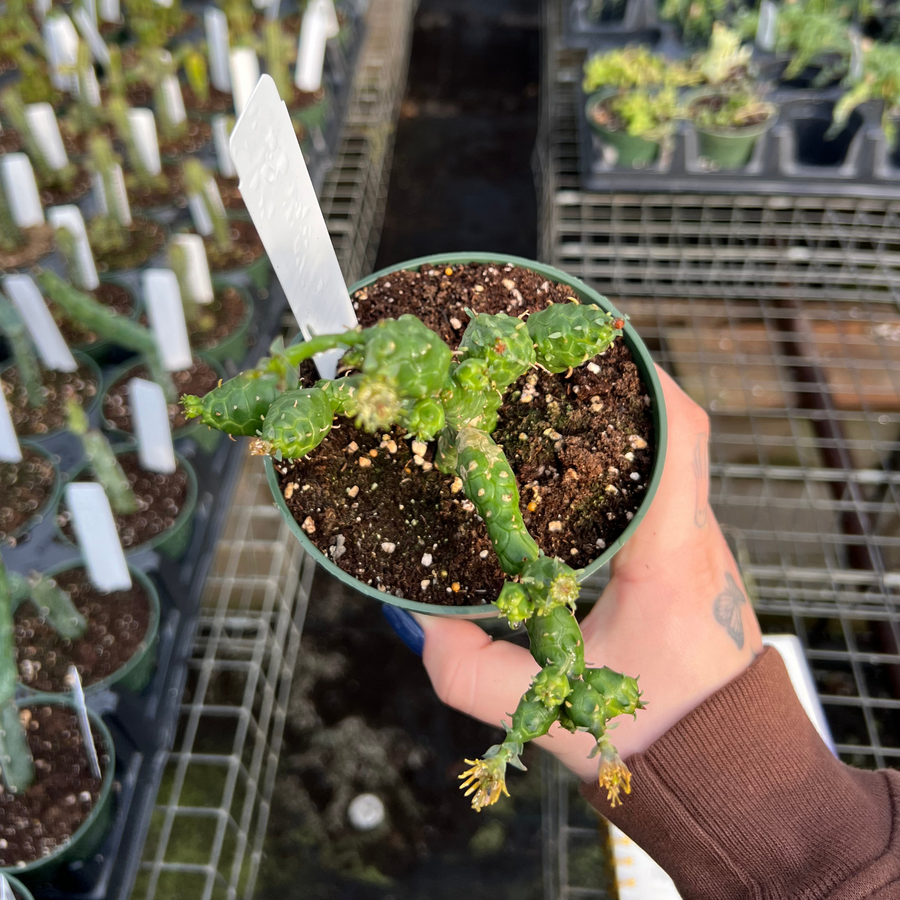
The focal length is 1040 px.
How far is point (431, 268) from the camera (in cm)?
34.3
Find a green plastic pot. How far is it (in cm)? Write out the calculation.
Location: (643, 369)
Edge pixels: (356, 588), (618, 312)
Apparent size = √((618 - 356)² + (588 - 312)²) = 381 px
Actual size ≈ 11.5 cm
Distance = focal length · actual size / apparent size = 1040 · 11.5 / 381 = 31.4 cm
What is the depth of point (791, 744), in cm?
32.5
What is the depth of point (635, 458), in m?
0.316
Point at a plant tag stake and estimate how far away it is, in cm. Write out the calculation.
Location: (291, 218)
Edge pixels: (253, 94), (334, 374)
Apparent size = √((334 - 253)² + (374 - 94)²) = 291 px
Actual size ≈ 7.6 cm
Distance = focal length · actual size / apparent size = 1040 · 7.6 / 291 = 27.2 cm
